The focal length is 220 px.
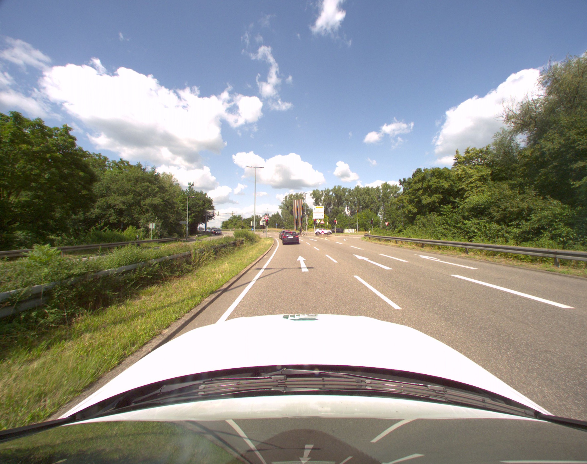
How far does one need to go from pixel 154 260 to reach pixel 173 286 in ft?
3.47

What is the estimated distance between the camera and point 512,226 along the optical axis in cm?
1334

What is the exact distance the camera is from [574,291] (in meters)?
5.28

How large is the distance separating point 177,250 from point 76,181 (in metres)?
15.1

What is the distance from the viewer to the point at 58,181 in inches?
567

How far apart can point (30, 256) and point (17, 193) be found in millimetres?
17877

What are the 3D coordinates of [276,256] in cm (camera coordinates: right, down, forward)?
(-123, 148, 1277)

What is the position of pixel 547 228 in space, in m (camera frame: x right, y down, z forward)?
(12.60, -0.13, 11.06)

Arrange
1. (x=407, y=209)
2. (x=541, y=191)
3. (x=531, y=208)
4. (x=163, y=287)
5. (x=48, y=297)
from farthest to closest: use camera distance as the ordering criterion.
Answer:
1. (x=407, y=209)
2. (x=541, y=191)
3. (x=531, y=208)
4. (x=163, y=287)
5. (x=48, y=297)

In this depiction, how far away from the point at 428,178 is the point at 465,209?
51.0 ft

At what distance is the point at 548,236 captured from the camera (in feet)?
35.4

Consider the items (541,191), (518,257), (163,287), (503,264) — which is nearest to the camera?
(163,287)

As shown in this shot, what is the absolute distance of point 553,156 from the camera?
43.2 feet

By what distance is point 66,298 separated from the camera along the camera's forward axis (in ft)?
10.7

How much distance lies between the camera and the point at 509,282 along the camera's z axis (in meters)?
6.10

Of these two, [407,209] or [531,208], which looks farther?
[407,209]

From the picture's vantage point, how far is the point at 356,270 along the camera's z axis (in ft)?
26.4

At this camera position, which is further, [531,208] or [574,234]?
[531,208]

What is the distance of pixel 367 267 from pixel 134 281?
24.3ft

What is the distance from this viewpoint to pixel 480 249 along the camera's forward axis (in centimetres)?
1161

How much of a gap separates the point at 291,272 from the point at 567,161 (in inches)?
681

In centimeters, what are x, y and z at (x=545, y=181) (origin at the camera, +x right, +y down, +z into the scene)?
(1876, -368, 1664)

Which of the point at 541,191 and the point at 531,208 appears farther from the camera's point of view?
the point at 541,191
